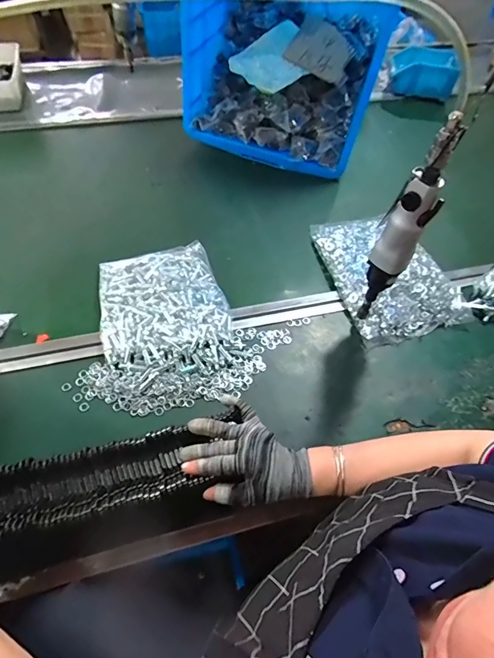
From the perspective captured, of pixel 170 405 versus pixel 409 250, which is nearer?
pixel 409 250

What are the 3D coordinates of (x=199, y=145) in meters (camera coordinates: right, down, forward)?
(-0.107, -0.414, 0.876)

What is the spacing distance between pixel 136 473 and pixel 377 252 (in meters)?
0.423

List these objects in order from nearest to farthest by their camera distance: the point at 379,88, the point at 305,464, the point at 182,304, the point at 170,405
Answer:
the point at 305,464
the point at 170,405
the point at 182,304
the point at 379,88

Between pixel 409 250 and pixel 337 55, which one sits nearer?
pixel 409 250

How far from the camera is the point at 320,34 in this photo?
2.740ft

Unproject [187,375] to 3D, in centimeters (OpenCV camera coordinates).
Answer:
(-8.9, 7.0, 57.9)

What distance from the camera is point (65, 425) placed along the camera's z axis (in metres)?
0.541

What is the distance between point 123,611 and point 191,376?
29.4cm

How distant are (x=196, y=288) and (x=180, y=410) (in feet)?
0.693

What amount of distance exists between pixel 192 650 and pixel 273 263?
0.612 m

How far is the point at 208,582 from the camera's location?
495 millimetres

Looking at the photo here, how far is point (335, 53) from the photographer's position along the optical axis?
0.810 meters

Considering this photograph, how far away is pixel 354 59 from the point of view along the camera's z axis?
2.783ft

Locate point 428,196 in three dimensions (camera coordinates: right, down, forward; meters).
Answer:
(0.212, -0.155, 0.453)

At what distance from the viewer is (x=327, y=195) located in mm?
866

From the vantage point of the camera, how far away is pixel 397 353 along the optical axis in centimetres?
63.6

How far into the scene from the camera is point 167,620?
460 mm

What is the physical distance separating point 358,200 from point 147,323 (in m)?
0.685

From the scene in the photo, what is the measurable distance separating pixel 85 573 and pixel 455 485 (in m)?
0.406

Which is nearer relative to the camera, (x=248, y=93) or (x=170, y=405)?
(x=170, y=405)

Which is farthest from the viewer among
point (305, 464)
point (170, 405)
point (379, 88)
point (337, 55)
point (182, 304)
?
point (379, 88)

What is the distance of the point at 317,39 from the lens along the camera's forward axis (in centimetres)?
82.9
